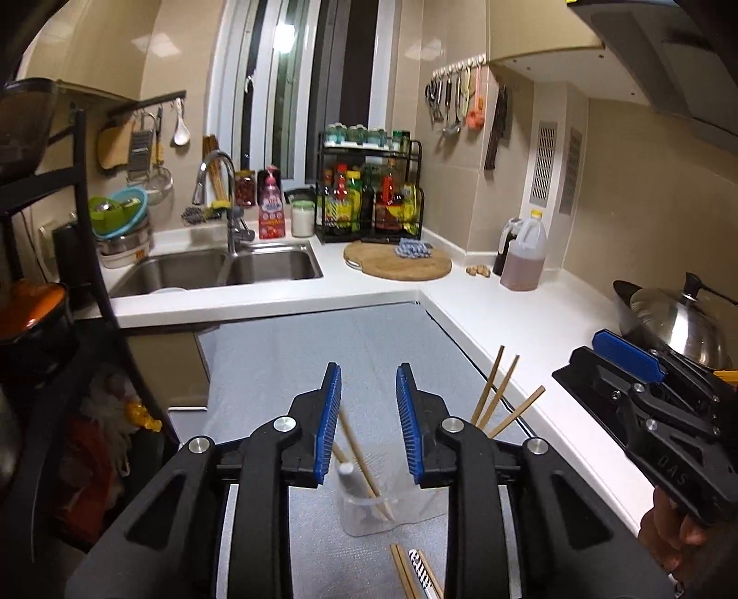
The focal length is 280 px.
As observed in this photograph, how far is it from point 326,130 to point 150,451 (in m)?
1.196

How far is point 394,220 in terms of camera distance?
106.2 centimetres

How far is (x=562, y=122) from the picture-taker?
599mm

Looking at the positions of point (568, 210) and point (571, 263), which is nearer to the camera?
point (568, 210)

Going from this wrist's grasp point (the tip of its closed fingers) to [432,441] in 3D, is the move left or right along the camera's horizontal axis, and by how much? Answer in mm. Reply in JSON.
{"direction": "right", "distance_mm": 18}

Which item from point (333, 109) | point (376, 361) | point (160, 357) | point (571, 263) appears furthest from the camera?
point (333, 109)

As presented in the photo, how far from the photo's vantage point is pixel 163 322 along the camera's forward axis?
1.791 feet

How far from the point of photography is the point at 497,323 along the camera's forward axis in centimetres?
60.4

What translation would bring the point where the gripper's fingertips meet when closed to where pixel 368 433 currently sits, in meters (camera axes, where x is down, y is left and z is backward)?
(0.166, 0.002, -0.261)

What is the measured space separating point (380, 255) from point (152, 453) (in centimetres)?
93.8

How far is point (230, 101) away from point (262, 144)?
0.266 meters

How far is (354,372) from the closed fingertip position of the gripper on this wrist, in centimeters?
39.2

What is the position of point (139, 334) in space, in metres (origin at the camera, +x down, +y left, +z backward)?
(0.089, 0.583, -0.539)

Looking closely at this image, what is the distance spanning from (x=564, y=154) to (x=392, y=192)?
25.49 inches

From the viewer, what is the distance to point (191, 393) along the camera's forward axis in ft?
2.182

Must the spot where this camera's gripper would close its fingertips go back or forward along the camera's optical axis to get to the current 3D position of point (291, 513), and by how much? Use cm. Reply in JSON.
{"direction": "forward", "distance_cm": 13.4}

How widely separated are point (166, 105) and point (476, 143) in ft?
3.783

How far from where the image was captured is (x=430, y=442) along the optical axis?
7.1 cm

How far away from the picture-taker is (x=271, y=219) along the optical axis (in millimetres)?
1007

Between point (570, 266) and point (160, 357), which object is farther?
point (570, 266)

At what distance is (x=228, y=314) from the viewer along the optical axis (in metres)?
0.598

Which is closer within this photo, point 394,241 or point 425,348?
point 425,348

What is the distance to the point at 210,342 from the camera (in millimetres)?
577

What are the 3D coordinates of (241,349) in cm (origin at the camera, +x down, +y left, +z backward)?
(10.3, 26.2, -53.3)

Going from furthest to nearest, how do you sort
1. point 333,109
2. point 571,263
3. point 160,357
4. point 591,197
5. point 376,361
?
1. point 333,109
2. point 571,263
3. point 591,197
4. point 160,357
5. point 376,361

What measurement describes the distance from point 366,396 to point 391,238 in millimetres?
707

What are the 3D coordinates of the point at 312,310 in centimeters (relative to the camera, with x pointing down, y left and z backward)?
(2.6, 13.6, -66.4)
